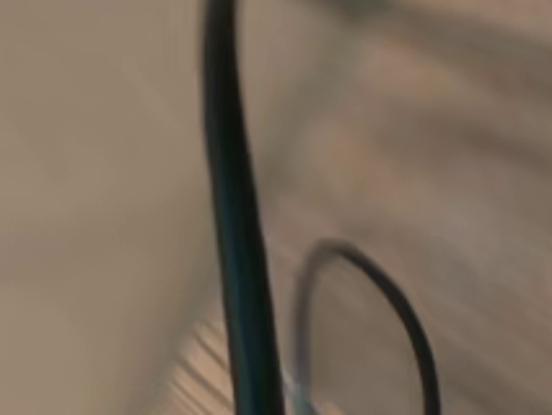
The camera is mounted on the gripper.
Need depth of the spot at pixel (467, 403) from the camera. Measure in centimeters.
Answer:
about 30.9 cm
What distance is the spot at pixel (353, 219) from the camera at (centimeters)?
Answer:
about 35.0 cm
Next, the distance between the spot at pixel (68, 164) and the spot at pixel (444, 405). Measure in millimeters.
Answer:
about 162 mm
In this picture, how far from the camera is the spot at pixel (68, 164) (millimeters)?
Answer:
about 291 mm
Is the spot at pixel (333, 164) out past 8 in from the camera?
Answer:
yes
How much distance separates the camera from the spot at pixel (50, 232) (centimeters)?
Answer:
about 29.9 cm
